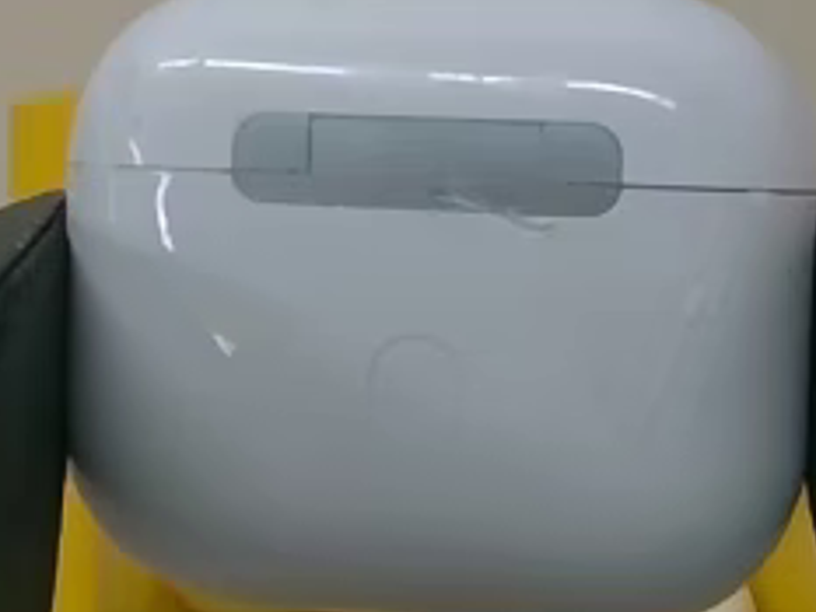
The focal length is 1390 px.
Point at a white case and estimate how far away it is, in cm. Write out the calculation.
Pixel: (439, 337)
Edge pixels: (75, 289), (806, 312)
Apparent size = √((806 − 75)² + (312 − 289)²) = 731 px
True size ≈ 4.7 cm
Distance from the camera = focal length × true size / apparent size = 1390 × 4.7 / 731 = 8.9 cm
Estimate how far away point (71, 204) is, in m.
0.09
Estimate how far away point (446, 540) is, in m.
0.09
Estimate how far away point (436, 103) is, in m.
0.09
